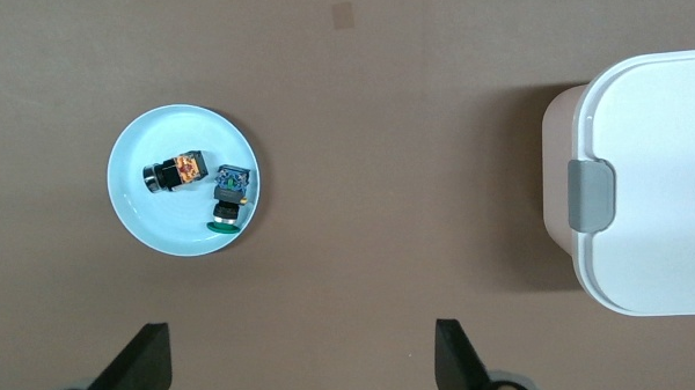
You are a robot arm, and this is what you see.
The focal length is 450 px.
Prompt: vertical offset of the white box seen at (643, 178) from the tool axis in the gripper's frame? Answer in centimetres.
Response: up: 2.6

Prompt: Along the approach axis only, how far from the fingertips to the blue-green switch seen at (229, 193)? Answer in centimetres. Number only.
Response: 36.0

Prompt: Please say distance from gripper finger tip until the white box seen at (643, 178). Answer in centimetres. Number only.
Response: 36.1

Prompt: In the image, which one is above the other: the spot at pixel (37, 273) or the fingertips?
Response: the spot at pixel (37, 273)

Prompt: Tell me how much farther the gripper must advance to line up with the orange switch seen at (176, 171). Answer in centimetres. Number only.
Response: 36.2

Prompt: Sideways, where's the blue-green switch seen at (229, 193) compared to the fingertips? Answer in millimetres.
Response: left: 111

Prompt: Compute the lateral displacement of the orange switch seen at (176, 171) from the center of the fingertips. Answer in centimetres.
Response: left: 17.4

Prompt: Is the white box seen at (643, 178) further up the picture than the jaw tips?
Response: yes

